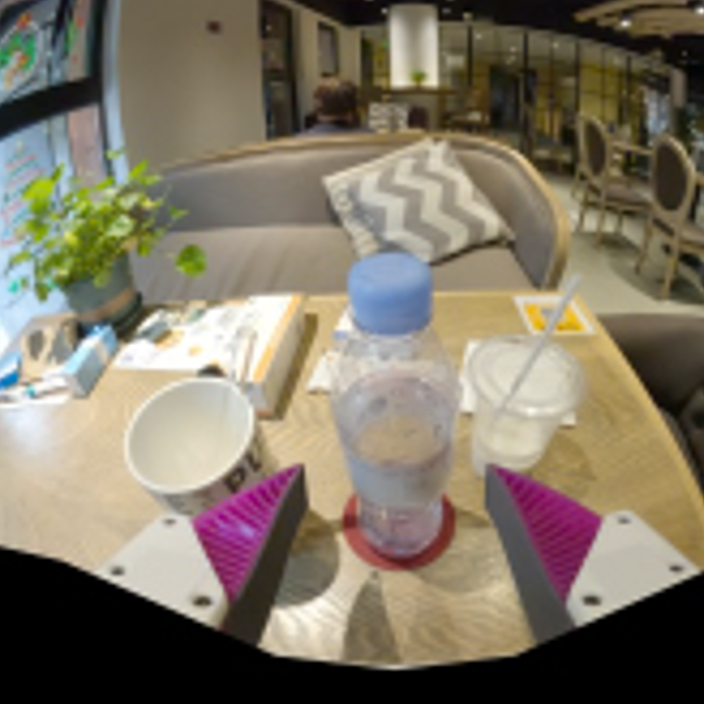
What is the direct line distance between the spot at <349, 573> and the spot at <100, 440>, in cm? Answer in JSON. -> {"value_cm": 32.5}
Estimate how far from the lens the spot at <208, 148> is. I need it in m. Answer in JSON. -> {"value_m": 2.190}
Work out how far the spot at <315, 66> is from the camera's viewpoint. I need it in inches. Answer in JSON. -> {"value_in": 147.6}
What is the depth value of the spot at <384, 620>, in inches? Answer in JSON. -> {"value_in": 8.4}
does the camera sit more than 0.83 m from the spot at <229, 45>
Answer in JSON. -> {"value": true}
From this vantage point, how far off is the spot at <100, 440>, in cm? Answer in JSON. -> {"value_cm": 36.3}
